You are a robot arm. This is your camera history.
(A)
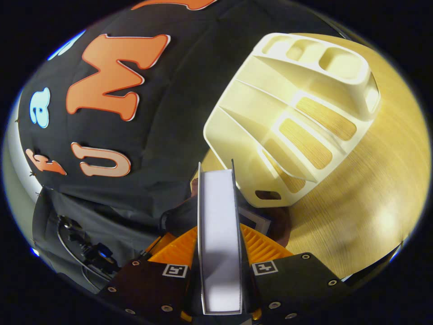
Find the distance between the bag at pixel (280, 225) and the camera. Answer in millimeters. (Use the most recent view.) About 241 mm
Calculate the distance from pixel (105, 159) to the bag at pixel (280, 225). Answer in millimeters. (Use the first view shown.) About 673 mm
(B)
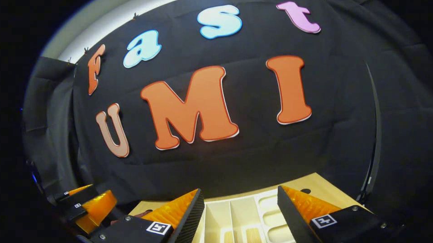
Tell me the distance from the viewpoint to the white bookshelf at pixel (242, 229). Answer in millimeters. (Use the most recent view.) About 370 mm
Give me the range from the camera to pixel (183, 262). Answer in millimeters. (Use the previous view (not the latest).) About 75 mm
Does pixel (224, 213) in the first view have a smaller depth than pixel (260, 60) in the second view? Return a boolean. True
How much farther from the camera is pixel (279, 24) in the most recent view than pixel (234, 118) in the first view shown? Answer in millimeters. 128 mm
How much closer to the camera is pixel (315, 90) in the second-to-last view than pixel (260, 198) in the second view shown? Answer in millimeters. 134 mm
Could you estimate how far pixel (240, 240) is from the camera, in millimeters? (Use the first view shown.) About 103 mm
